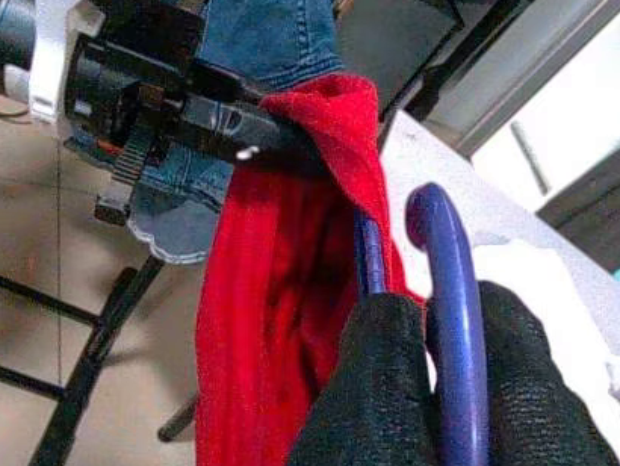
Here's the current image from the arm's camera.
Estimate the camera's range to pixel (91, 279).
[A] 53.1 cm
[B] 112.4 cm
[B]
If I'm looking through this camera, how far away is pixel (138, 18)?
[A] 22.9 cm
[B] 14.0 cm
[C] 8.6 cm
[A]
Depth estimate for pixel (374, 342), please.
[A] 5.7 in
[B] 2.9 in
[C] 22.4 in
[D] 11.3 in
[B]
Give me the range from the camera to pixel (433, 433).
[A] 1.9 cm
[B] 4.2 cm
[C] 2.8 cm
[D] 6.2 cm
[D]
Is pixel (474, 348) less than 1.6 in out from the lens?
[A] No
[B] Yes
[A]
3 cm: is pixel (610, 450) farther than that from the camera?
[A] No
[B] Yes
[B]
